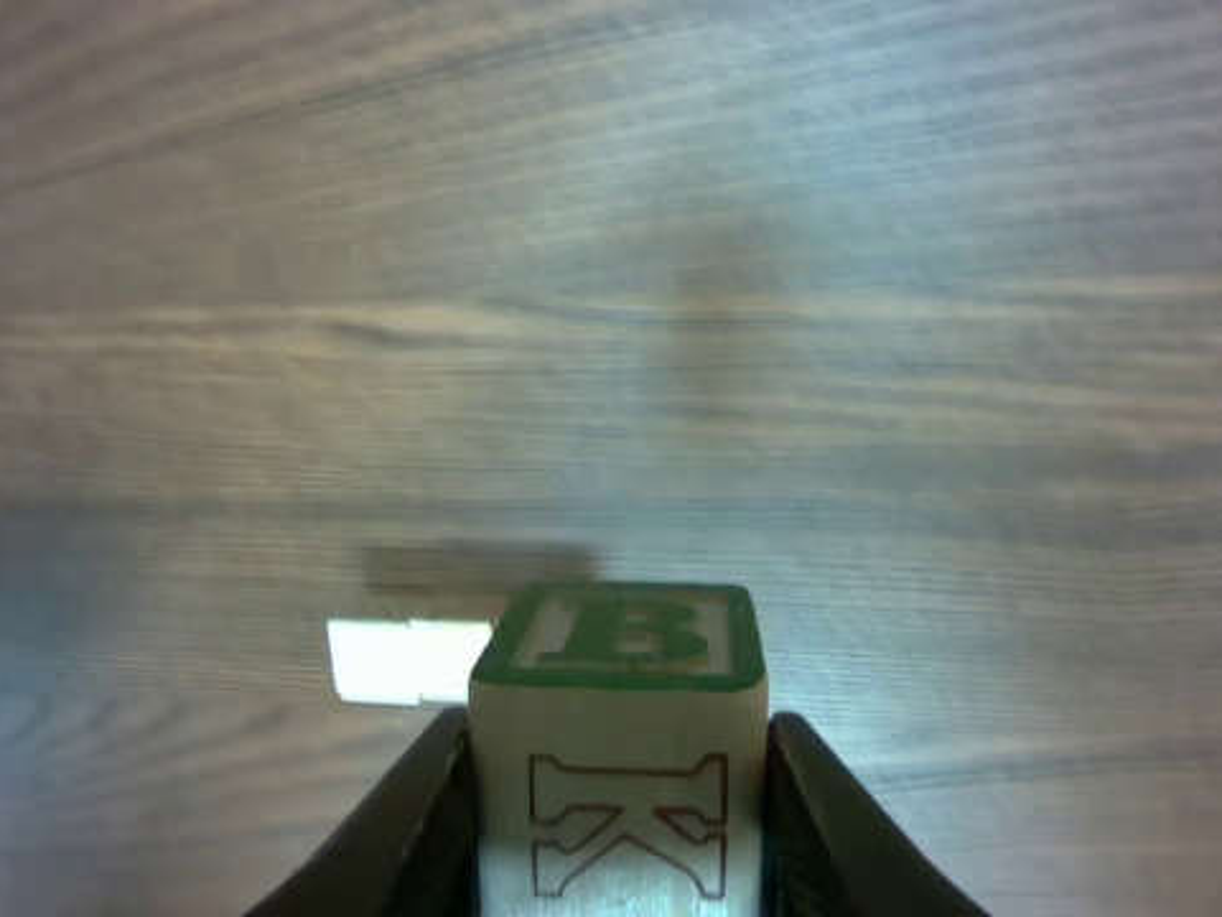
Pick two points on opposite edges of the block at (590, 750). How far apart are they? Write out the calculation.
Actual size: about 2.9 cm
Edges: (474, 750), (765, 750)
Apparent size = 765 - 474 = 291 px
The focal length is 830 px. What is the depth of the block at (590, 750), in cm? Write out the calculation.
Depth = focal length * actual size / apparent size = 830 * 2.9 / 291 = 8.3 cm
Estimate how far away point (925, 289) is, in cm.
26.6
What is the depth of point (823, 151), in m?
0.260
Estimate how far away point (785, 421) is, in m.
0.283
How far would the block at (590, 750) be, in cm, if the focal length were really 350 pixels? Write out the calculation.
Depth = focal length * actual size / apparent size = 350 * 2.9 / 291 = 3.5 cm
